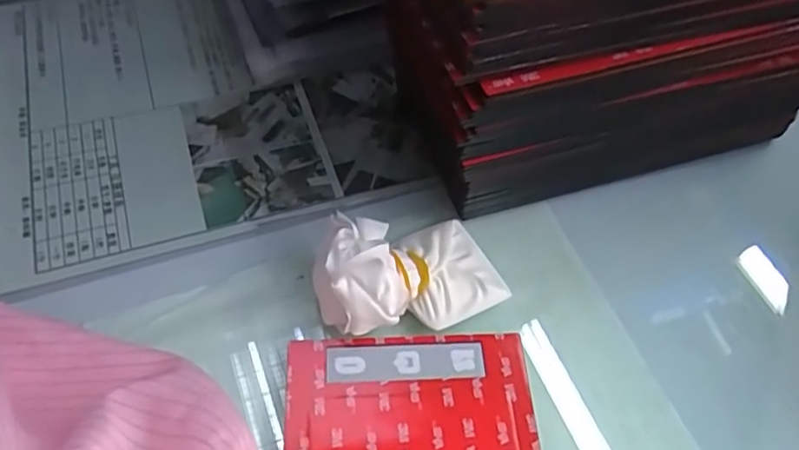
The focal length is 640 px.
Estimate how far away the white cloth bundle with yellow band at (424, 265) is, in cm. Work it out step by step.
Edges: (313, 281), (511, 293)
Real span ≈ 8.7 cm
Apparent span = √((511 - 313)² + (293 - 281)²) = 198 px
Depth = focal length · real span / apparent span = 640 · 8.7 / 198 = 28.1 cm
